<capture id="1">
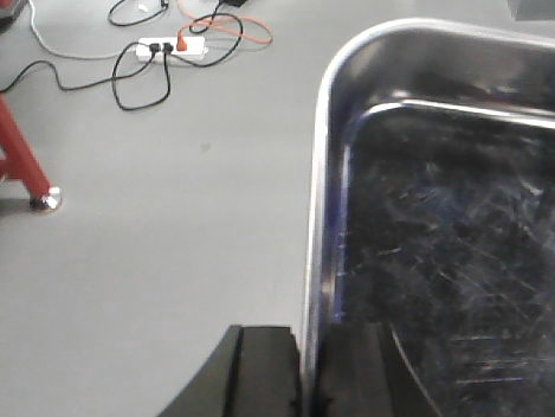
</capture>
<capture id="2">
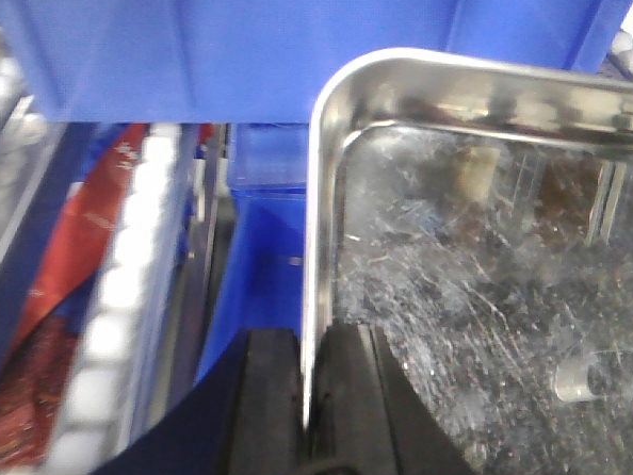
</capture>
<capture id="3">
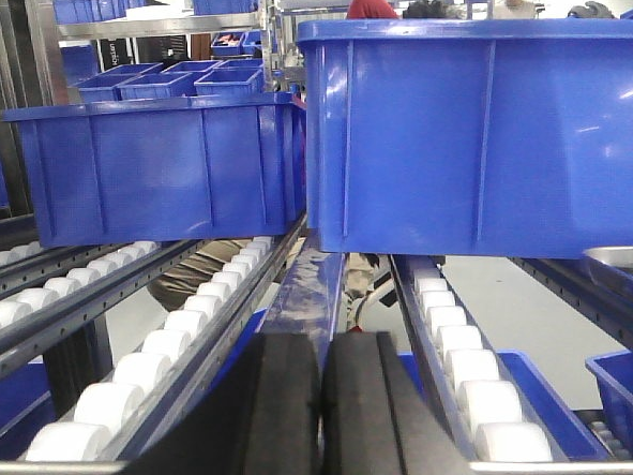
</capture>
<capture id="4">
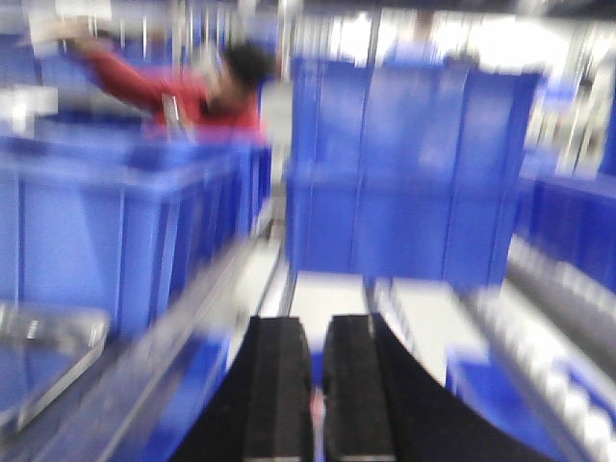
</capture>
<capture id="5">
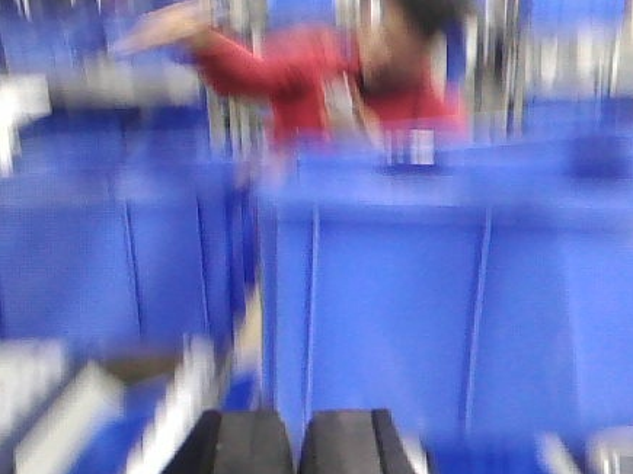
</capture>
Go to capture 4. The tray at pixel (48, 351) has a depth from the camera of 43 cm.
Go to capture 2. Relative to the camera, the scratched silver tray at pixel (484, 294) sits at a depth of 16 cm.
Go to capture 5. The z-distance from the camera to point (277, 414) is 11 cm.
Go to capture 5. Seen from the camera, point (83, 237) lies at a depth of 69 cm.
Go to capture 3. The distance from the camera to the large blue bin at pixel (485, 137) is 40 cm.
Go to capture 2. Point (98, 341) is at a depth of 31 cm.
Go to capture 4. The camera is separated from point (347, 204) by 70 cm.
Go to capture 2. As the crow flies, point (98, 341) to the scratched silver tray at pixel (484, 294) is 24 cm.
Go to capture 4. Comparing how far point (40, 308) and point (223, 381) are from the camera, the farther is point (40, 308).
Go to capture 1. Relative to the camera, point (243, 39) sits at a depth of 194 cm.
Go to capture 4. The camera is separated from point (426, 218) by 70 cm.
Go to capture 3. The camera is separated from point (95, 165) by 63 cm.
